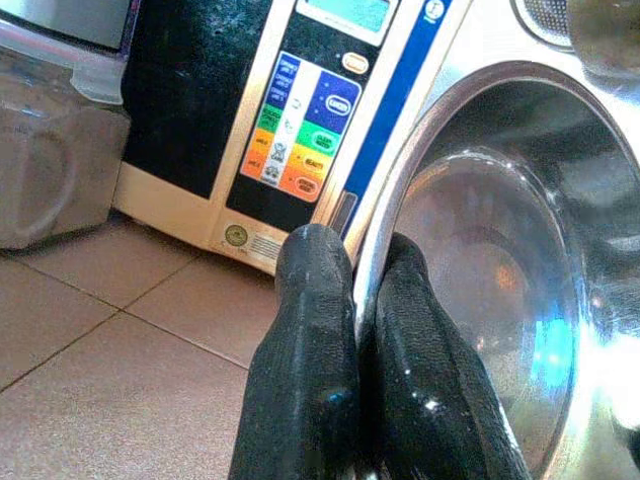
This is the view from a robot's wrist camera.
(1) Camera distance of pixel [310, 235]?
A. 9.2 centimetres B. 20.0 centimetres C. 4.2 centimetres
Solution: A. 9.2 centimetres
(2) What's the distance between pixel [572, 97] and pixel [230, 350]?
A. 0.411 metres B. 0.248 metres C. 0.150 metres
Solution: B. 0.248 metres
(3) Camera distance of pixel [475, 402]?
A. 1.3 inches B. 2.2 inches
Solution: B. 2.2 inches
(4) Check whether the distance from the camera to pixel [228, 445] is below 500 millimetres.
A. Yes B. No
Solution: A. Yes
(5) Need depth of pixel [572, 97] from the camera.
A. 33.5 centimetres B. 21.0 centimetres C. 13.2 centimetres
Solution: C. 13.2 centimetres
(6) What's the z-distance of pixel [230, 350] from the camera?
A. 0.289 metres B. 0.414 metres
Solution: A. 0.289 metres
